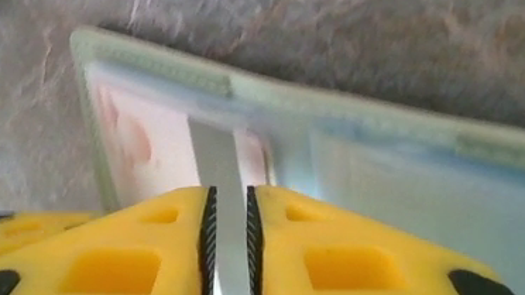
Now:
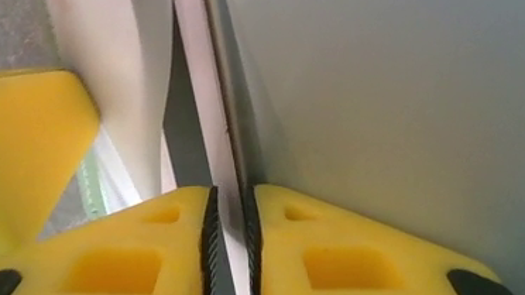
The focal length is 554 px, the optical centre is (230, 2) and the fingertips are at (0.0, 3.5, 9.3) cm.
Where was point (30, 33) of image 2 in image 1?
[74, 176]
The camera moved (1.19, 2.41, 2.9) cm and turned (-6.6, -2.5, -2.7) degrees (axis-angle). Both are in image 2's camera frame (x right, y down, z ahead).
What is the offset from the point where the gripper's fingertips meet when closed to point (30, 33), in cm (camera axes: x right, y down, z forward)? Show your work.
In image 1: (74, 176)
Lens distortion: small
Without the rotation = (74, 176) rotated by (6.6, 2.5, 2.7) degrees = (98, 100)
Parallax in x = 98 − 30 = 68 px
Pixels from centre = 98 − 230 = -132 px
Depth = (focal length × move right − pixels from centre × move ahead) ÷ parallax = (554 × 1.19 − (-132) × 2.9) ÷ 68 = (659.26 − (-382.8)) ÷ 68 = 1042.06 ÷ 68 = 15.3 cm
Right of the camera = (x − centre x) × depth ÷ focal length = (30 − 230) × 15.3 ÷ 554 = -5.5 cm
Down from the camera = (y − centre y) × depth ÷ focal length = (33 − 2) × 15.3 ÷ 554 = 0.9 cm
From the fingertips = (right, down, depth) − fingertips = (-5.5, 0.9, 15.3) − (0.0, 3.5, 9.3) = (-5.5, -2.6, 6.0) cm
If I closed now, would that point be between the fingertips? no
